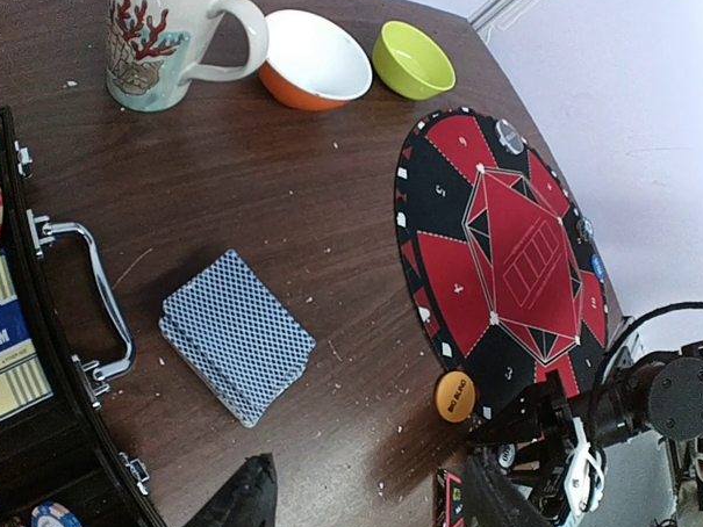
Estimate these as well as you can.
Input: What's the depth of the spot at x=29, y=222 in this frame? Use centimeters. Digits only.
Output: 17.9
Input: I need the depth offset of the spot at x=526, y=154 relative to the spot at x=250, y=286, please. Use centimeters. Digits only.
Output: 34.3
Input: How long would a straight line from the spot at x=300, y=0 to the spot at x=526, y=154 be? Use centimeters. Digits only.
Output: 42.7
Input: I'd like the distance from the camera to the spot at x=300, y=0. Use centimeters. Digits only.
Output: 42.4
Input: Depth estimate for the spot at x=593, y=12, please. Use centimeters. Digits only.
Output: 55.3
Input: How far away from the viewer does the spot at x=431, y=79 sit? Use centimeters. Digits only.
Output: 46.5
Input: What's the straight distance from the spot at x=593, y=12 over to the spot at x=181, y=183? Use centimeters. Digits only.
Output: 78.7
Input: What's the distance to the spot at x=181, y=183 from the camera position? Use centimeters. Digits only.
Output: 27.4
